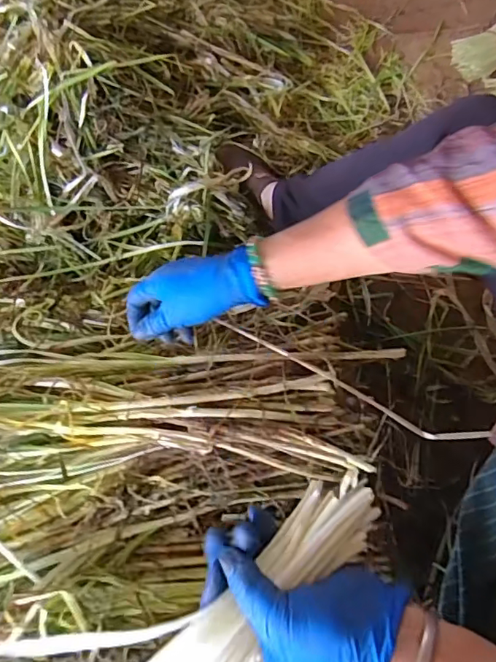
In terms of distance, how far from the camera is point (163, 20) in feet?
2.813

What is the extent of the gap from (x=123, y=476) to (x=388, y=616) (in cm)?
24.6

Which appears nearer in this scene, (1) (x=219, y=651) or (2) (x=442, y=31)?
(1) (x=219, y=651)

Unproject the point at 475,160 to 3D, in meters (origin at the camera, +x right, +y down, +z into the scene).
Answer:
(0.153, -0.115, 0.315)

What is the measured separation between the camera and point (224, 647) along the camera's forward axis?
13.66 inches

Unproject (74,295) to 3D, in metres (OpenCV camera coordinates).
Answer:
(-0.228, -0.053, 0.687)

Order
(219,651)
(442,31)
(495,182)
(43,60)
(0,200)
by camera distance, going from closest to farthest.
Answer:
(495,182), (219,651), (43,60), (0,200), (442,31)

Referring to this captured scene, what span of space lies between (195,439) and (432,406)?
16.06 inches

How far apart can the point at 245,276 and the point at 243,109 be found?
0.586 meters

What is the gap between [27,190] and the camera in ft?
2.713

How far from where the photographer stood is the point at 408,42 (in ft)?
3.060

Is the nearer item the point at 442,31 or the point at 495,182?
the point at 495,182

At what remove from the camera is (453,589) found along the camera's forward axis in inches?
16.67

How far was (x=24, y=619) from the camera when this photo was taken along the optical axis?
47.0cm

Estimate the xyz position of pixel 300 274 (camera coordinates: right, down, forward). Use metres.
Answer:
(0.043, -0.047, 0.399)

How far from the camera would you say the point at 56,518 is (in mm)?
487

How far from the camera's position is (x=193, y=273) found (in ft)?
1.399

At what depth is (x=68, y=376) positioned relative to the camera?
1.689 feet

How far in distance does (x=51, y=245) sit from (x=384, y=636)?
0.728m

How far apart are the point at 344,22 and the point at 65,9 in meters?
0.567

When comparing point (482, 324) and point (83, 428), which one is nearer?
point (83, 428)

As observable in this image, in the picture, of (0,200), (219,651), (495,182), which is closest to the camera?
(495,182)

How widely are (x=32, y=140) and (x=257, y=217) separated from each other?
1.257ft
